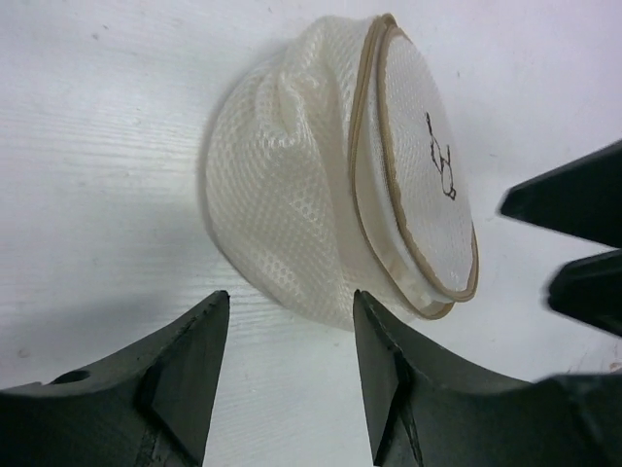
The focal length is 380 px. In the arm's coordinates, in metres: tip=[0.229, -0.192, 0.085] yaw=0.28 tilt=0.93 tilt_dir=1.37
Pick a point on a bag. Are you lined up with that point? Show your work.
Bag: at (337, 190)
Where the gripper would land, going straight down: (229, 273)
Error right in the picture ≈ 0.033 m
Error up in the picture ≈ 0.045 m
Picture right, in the arm's axes = (cos(yaw), sin(yaw)) = (cos(0.28), sin(0.28)) = (0.961, 0.276)
Picture up, in the arm's axes = (-sin(yaw), cos(yaw)) = (-0.276, 0.961)
Move = error right · picture right + error up · picture up = 0.033 · (0.961, 0.276) + 0.045 · (-0.276, 0.961) = (0.019, 0.052) m
New position = tip + move = (0.229, -0.192) + (0.019, 0.052) = (0.248, -0.140) m
Distance to move = √(0.019² + 0.052²) = 0.055 m
Lined up (within 0.02 m)? 0.055 ≥ 0.02, so no
